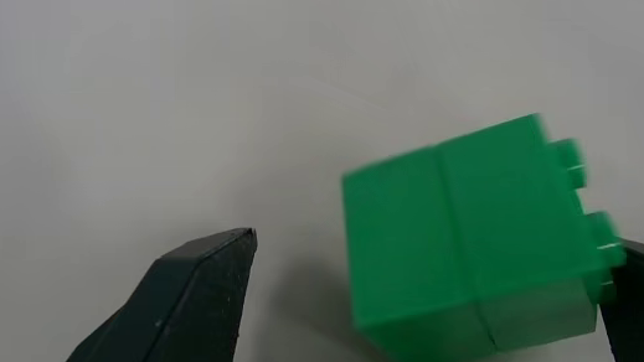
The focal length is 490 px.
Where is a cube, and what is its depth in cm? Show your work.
Location: (477, 237)
Opposite edges: (350, 276), (605, 212)
Size in the image = √((605 - 350)² + (276 - 212)²) = 263 px
Physical size ≈ 4.4 cm
Depth = focal length · physical size / size in the image = 490 · 4.4 / 263 = 8.2 cm
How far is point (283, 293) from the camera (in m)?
0.109
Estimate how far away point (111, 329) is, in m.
0.063
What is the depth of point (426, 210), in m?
0.087
